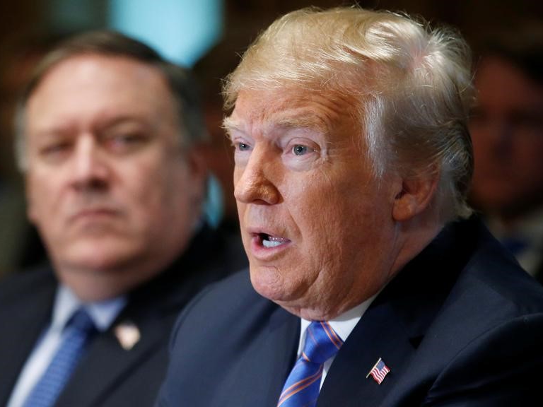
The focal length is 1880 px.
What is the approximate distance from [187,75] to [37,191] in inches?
22.6

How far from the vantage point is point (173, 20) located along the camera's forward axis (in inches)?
432

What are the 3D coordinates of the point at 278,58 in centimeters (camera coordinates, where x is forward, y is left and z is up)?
(320, -1, 25)

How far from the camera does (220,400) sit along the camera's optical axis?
351 cm

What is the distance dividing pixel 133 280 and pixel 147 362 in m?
0.58

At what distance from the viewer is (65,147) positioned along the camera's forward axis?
212 inches

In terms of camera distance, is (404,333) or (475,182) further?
(475,182)

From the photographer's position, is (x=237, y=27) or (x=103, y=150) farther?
(x=237, y=27)

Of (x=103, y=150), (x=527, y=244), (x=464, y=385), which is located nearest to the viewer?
(x=464, y=385)

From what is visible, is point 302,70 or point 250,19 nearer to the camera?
point 302,70

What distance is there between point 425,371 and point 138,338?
2035mm

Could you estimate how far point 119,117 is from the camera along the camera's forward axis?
5.29 m

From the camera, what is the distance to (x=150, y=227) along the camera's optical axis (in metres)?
5.29

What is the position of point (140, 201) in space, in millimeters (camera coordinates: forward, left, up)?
(5294, 368, 7)

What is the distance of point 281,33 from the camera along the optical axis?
331cm

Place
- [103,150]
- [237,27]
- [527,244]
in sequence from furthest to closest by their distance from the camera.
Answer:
1. [237,27]
2. [527,244]
3. [103,150]

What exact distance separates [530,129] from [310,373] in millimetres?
3768

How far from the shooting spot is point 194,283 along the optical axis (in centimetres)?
513

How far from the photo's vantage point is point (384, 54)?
10.3ft

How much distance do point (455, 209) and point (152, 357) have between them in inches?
61.4

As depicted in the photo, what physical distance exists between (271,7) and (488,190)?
274 centimetres

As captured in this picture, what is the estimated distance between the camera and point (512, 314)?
9.77 feet

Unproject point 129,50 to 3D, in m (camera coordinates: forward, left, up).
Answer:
(5.47, 0.41, 0.44)
